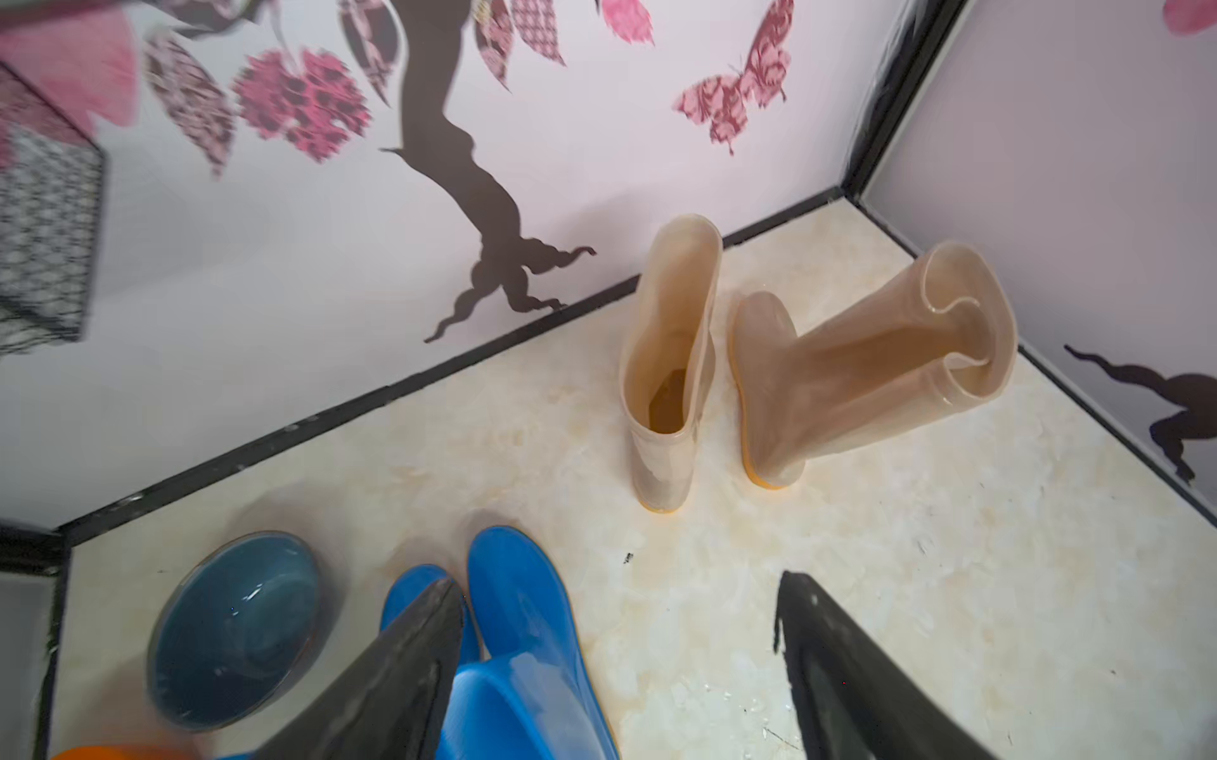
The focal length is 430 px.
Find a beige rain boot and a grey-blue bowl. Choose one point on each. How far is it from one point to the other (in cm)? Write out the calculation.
Beige rain boot: pixel (894, 386), depth ~ 28.8 cm
Grey-blue bowl: pixel (238, 631), depth ~ 40.5 cm
Offset in the image plane ~ 59.1 cm
Depth offset = 40.5 - 28.8 = 11.7 cm
Total distance = sqrt(offset in the image plane**2 + depth offset**2) = sqrt(59.1**2 + 11.7**2) = 60.2 cm
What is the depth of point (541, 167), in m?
0.474
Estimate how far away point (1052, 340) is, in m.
0.597
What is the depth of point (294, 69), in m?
0.313
